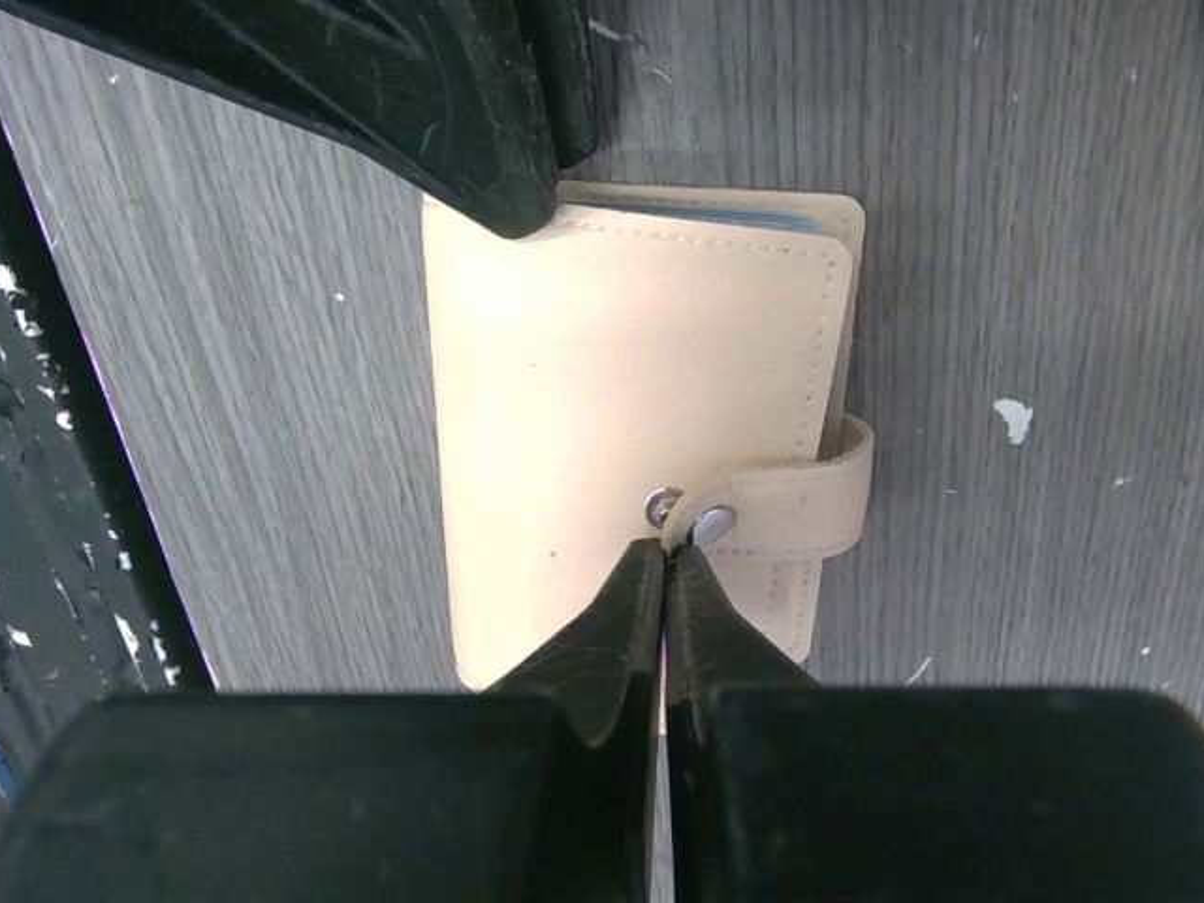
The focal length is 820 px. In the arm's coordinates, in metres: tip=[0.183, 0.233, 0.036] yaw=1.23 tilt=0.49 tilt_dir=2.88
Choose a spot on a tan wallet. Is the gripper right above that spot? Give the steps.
Tan wallet: at (644, 330)
Going straight down, the gripper lands at: (667, 498)
Gap right in the image: about -0.002 m
Gap up in the image: about 0.043 m
Image right, in the arm's axes = (cos(yaw), sin(yaw)) = (cos(1.23), sin(1.23)) = (0.334, 0.942)
Image up, in the arm's axes = (-sin(yaw), cos(yaw)) = (-0.942, 0.334)
Move = gap right * image right + gap up * image up = -0.002 * (0.334, 0.942) + 0.043 * (-0.942, 0.334) = (-0.041, 0.012) m
Target = tip + move = (0.183, 0.233) + (-0.041, 0.012) = (0.142, 0.245) m
Length of the move = sqrt((-0.041)^2 + 0.012^2) = 0.043 m
Lined up (within 0.02 m)? 0.043 >= 0.02, so no
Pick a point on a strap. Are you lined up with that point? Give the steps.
Strap: at (800, 503)
Going straight down, the gripper lands at: (667, 498)
Gap right in the image: about 0.025 m
Gap up in the image: about 0.012 m
Image right, in the arm's axes = (cos(yaw), sin(yaw)) = (cos(1.23), sin(1.23)) = (0.334, 0.942)
Image up, in the arm's axes = (-sin(yaw), cos(yaw)) = (-0.942, 0.334)
Move = gap right * image right + gap up * image up = 0.025 * (0.334, 0.942) + 0.012 * (-0.942, 0.334) = (-0.003, 0.028) m
Target = tip + move = (0.183, 0.233) + (-0.003, 0.028) = (0.180, 0.261) m
Length of the move = sqrt((-0.003)^2 + 0.028^2) = 0.028 m
Lined up (within 0.02 m)? 0.028 >= 0.02, so no
